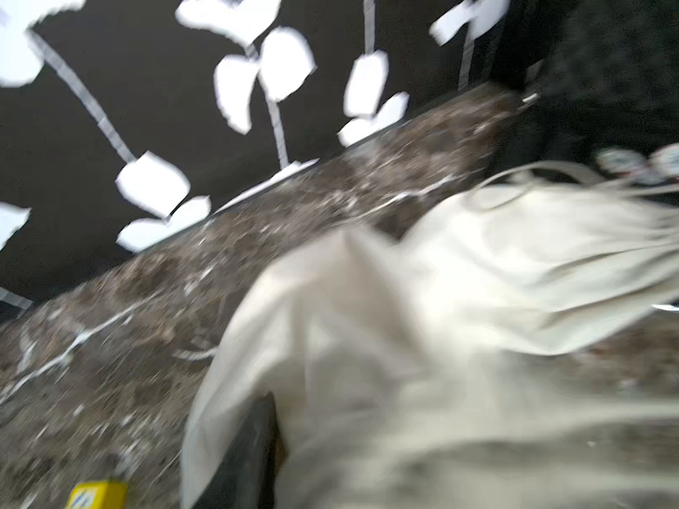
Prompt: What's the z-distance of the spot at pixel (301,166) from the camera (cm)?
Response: about 46.3 centimetres

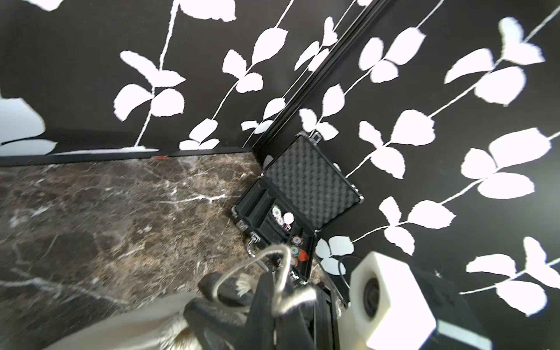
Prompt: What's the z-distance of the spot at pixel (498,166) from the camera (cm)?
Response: about 47.8 centimetres

